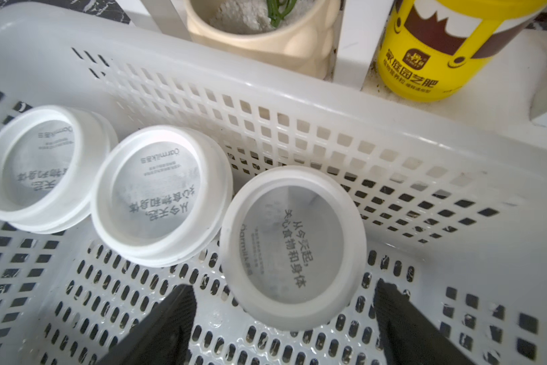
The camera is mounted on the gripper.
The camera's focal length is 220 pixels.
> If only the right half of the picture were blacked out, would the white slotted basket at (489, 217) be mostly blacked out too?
yes
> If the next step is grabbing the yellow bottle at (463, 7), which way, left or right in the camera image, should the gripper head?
right
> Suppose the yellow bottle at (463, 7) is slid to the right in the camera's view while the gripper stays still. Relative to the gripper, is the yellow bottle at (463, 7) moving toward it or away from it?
away from it
